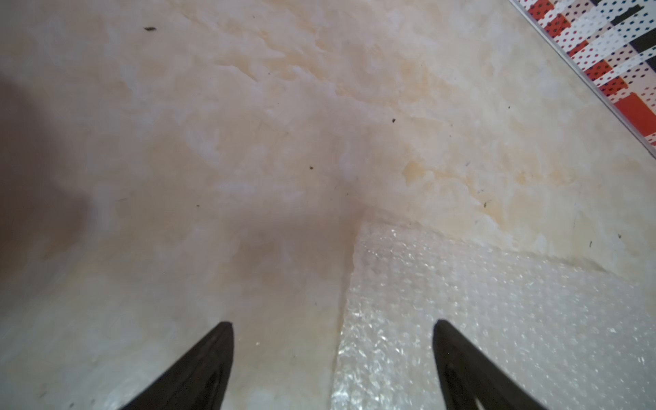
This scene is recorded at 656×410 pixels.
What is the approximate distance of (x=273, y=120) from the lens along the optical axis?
152mm

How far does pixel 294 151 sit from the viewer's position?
0.499 feet

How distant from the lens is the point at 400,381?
14.5 centimetres

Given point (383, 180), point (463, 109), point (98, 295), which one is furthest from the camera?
point (463, 109)

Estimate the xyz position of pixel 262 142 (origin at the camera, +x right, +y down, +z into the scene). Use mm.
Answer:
(-43, -36, 147)

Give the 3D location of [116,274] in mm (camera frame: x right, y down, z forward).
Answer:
(-108, 34, 116)

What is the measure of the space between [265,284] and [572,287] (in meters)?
0.260

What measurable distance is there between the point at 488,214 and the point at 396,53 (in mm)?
146

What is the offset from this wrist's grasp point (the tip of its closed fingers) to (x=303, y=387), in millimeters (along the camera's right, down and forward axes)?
(-15, 47, 35)

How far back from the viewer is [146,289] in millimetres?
118

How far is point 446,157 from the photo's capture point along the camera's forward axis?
18.6cm

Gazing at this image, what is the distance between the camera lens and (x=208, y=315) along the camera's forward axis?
12.3cm

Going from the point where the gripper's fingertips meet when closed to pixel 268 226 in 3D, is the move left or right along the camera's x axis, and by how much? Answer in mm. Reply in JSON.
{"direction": "left", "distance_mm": 37}

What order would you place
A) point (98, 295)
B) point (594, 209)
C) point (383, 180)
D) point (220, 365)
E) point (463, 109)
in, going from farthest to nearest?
point (594, 209), point (463, 109), point (383, 180), point (98, 295), point (220, 365)

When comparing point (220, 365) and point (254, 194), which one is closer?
point (220, 365)

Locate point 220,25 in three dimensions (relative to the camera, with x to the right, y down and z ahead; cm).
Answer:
(-7.3, -11.1, 15.3)

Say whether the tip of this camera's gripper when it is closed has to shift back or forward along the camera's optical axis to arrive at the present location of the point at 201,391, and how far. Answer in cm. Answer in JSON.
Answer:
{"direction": "back", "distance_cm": 1.9}

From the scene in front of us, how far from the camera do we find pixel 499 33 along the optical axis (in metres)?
0.235

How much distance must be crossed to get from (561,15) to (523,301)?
0.336 meters

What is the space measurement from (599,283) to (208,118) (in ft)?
1.154

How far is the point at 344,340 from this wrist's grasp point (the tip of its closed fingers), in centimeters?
5.4

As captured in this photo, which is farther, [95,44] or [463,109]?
[463,109]

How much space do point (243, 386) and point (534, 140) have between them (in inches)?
11.83

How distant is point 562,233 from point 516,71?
0.155 m

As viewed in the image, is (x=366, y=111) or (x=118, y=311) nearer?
(x=118, y=311)

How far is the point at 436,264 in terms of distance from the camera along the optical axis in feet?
0.546

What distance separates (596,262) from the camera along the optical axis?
0.704 ft
